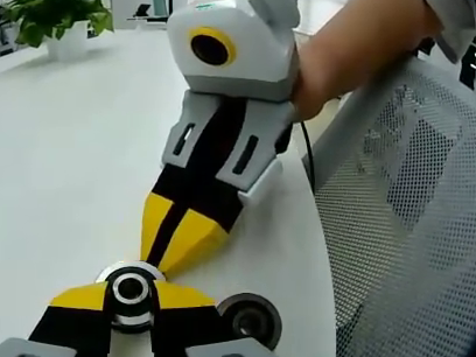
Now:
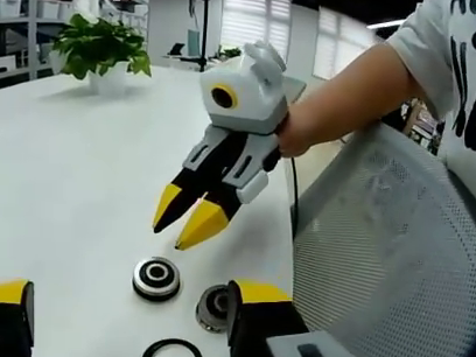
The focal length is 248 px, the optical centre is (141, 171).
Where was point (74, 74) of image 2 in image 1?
[29, 42]
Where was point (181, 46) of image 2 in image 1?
[146, 6]
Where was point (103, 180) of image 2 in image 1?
[57, 152]
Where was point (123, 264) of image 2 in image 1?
[86, 273]
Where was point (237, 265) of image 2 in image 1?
[253, 252]
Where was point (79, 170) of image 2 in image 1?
[29, 145]
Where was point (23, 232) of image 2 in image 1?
out of view
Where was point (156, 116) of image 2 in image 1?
[123, 72]
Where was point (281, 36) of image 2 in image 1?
out of view
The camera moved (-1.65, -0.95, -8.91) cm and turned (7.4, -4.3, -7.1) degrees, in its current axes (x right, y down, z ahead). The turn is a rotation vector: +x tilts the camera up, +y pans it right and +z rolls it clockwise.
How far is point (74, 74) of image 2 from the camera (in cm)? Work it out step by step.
Same point in image 1: (29, 42)
Lens distortion: too large to triangulate
Estimated depth ≈ 81.3 cm
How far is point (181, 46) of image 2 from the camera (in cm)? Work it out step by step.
Same point in image 1: (146, 6)
Lens distortion: too large to triangulate
Estimated depth ≈ 204.2 cm
